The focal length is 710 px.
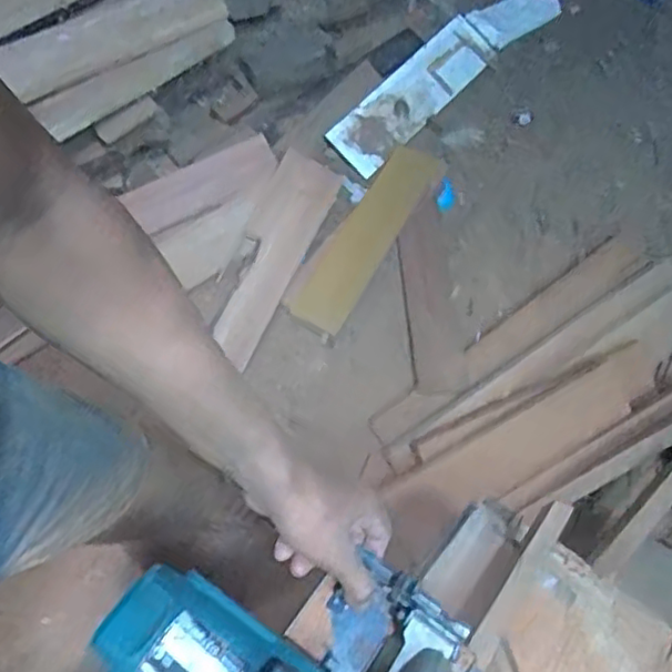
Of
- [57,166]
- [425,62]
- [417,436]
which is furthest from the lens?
[425,62]

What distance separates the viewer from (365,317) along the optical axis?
145.2 cm

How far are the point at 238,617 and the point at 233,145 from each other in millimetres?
1206

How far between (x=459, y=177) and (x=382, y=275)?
269mm

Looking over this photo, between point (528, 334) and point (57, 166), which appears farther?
point (528, 334)

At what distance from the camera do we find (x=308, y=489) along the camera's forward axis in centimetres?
51.1

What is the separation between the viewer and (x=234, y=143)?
1.54m

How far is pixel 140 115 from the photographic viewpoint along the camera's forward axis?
1.30 meters

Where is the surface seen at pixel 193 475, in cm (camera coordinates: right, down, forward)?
(-22.5, 22.0, 112.8)

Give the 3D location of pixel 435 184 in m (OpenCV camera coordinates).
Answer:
(0.209, -0.318, 1.504)

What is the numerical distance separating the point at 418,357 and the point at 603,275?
420mm

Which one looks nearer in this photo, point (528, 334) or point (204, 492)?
point (204, 492)

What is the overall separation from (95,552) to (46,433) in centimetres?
74.5

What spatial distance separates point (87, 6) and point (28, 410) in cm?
88.8

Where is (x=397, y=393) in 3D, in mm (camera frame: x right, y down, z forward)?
(118, 110, 1374)

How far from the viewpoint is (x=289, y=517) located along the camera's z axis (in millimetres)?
506

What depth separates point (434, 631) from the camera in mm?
524

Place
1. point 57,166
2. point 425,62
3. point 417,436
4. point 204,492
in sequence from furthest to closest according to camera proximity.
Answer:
point 425,62, point 417,436, point 204,492, point 57,166

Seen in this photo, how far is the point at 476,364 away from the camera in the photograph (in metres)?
1.34

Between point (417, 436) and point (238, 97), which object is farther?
point (238, 97)

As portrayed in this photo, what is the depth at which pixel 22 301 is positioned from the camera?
1.367ft

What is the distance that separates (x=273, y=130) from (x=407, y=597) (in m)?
1.21

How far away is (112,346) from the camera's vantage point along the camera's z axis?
0.45 m
